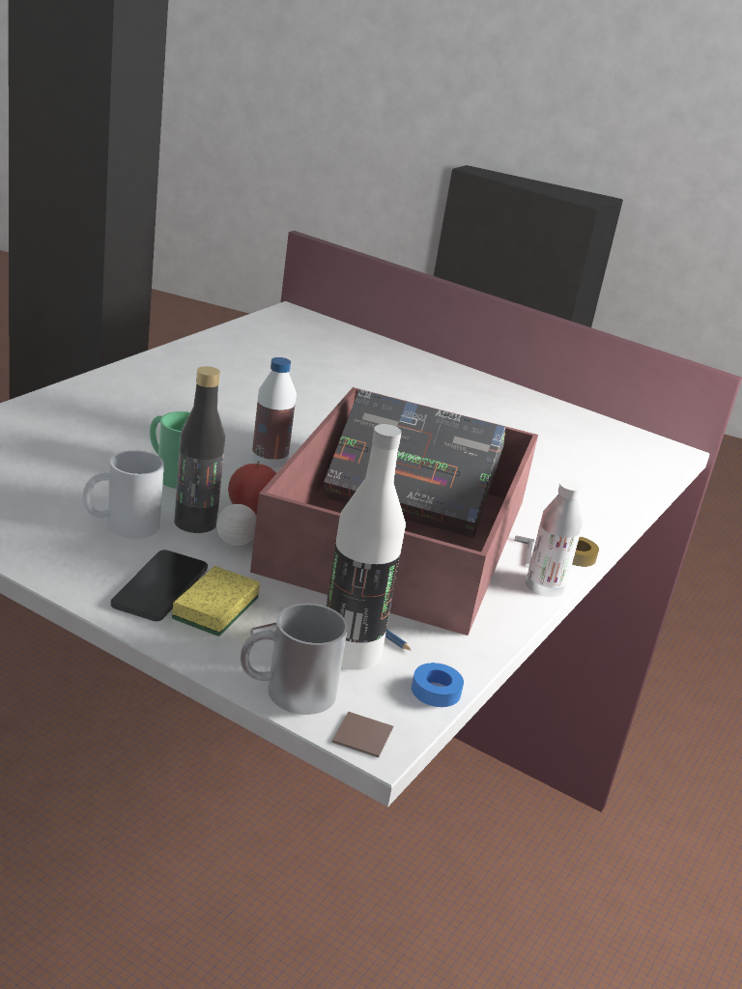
In this image, the surface at (228, 461) is behind the surface at (293, 635) by roughly 47 cm.
In this image, the box near (427, 461) is behind the tile near (362, 734) by roughly 42 cm.
In this image, the surface at (635, 607) is behind the hex key near (529, 548) by roughly 60 cm.
In this image, the surface at (579, 66) is behind the bottle near (274, 416) by roughly 231 cm.
The straight-line distance between the tile near (362, 734) and the hex key near (529, 548) is 51 cm.
Between the surface at (725, 170) and the surface at (434, 593), the more distant from the lens is the surface at (725, 170).
